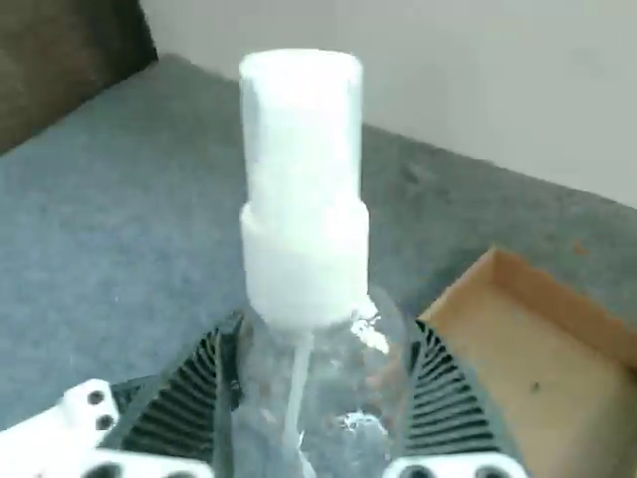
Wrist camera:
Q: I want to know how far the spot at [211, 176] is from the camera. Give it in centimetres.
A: 50.0 cm
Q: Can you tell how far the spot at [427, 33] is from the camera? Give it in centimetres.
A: 41.8 cm
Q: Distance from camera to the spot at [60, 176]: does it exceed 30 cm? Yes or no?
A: yes
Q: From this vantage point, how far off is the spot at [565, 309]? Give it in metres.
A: 0.335 m
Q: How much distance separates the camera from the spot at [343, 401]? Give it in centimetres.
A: 10.6 cm
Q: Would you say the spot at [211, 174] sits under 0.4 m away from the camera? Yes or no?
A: no
